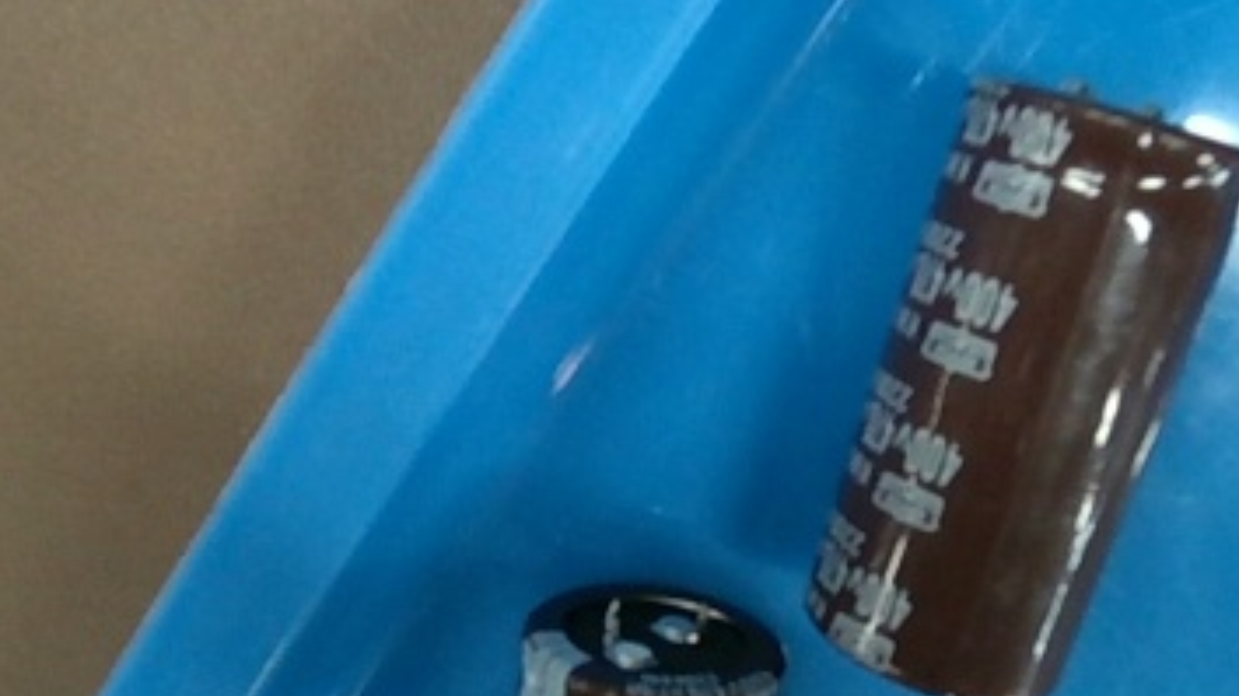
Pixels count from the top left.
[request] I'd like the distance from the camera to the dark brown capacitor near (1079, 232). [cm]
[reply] 12.9
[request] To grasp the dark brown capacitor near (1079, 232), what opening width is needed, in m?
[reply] 0.028
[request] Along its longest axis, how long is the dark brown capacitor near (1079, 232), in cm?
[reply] 6.1
